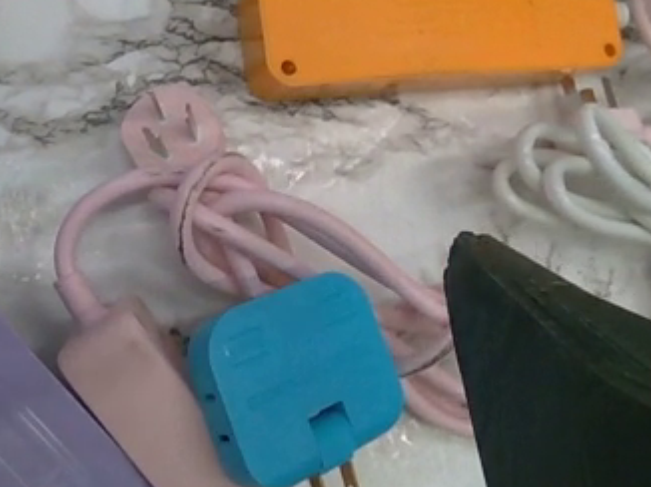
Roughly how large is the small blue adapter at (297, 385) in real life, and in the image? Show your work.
Real size ≈ 5.6 cm
Edges: (263, 298), (330, 469)
Apparent size = √((330 − 263)² + (469 − 298)²) = 184 px
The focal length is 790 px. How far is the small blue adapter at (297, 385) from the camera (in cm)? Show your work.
Depth = focal length × real size ÷ apparent size = 790 × 5.6 ÷ 184 = 24.0 cm
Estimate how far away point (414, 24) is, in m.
0.303
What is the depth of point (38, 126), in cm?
28.6
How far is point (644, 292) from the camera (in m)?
0.352
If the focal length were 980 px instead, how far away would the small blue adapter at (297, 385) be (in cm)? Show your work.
Depth = focal length × real size ÷ apparent size = 980 × 5.6 ÷ 184 = 29.8 cm
